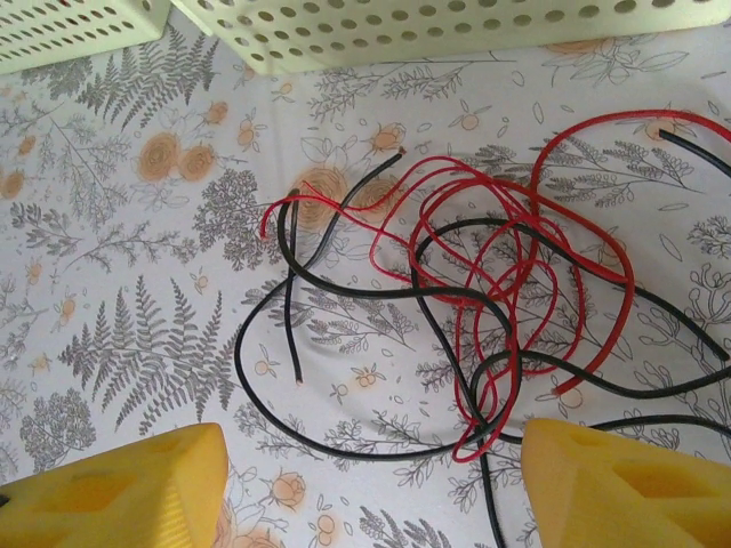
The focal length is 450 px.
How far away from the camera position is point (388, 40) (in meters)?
0.25

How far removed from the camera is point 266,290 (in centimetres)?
26.4

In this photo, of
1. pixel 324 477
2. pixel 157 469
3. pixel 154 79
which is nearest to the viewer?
pixel 157 469

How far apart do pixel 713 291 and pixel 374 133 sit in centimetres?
18.5

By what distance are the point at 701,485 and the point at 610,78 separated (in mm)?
213

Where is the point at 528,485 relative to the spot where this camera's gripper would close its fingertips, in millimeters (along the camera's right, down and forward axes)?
(32, 8, -1)

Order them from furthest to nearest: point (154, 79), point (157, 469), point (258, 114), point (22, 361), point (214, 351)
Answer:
point (154, 79) → point (22, 361) → point (258, 114) → point (214, 351) → point (157, 469)

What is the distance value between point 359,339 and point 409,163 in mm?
101

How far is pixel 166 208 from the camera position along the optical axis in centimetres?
31.4

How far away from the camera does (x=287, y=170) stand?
0.923 feet

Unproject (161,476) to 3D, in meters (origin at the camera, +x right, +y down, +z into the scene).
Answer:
(-0.032, 0.031, 0.068)

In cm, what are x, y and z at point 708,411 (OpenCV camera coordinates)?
(13.2, 5.4, 17.1)

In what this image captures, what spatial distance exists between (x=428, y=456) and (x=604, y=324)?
0.314 feet

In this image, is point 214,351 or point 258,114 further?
point 258,114

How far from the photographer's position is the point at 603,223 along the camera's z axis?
0.20 m

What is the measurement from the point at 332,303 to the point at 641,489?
7.33 inches

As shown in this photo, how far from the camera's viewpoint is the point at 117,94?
0.37m

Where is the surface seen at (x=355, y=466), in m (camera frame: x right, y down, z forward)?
(-0.006, 0.094, 0.218)

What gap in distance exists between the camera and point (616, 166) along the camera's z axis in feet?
0.68

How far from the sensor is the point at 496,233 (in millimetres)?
206

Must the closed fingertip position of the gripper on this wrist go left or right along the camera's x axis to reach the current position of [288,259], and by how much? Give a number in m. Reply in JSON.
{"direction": "left", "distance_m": 0.044}

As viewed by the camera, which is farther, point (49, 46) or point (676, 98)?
point (49, 46)

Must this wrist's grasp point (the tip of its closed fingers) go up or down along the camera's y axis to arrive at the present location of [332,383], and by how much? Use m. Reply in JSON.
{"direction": "down", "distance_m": 0.022}

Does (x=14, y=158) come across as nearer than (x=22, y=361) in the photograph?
No

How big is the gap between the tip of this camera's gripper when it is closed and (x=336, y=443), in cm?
14.2

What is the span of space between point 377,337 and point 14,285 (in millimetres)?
321

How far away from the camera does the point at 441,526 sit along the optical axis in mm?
197
